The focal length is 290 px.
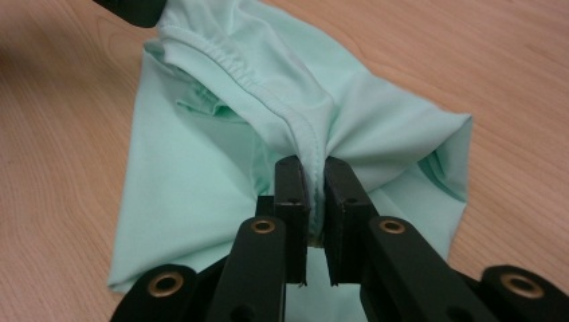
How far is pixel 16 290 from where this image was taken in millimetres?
126

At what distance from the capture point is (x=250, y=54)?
15.8 cm

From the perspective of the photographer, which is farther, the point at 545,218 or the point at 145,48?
the point at 145,48

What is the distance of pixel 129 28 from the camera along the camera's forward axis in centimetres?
22.6

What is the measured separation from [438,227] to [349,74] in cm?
9.1

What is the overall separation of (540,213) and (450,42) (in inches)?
5.43

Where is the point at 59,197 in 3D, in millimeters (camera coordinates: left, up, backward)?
(116, -19, -149)

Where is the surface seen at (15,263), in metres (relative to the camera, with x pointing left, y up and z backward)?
(0.122, -0.047, -0.132)

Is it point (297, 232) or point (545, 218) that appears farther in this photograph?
point (545, 218)

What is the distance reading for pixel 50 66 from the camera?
0.663 ft

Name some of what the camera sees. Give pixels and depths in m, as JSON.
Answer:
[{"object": "cloth", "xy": [201, 175], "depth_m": 0.151}]

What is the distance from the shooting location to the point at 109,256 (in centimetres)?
12.8

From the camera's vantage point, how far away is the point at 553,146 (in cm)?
17.0

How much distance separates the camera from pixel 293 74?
14.2 cm

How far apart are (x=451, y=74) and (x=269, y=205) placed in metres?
0.18

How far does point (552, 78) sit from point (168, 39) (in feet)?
0.82

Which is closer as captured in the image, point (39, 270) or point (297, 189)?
point (297, 189)

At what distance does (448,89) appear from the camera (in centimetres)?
19.3
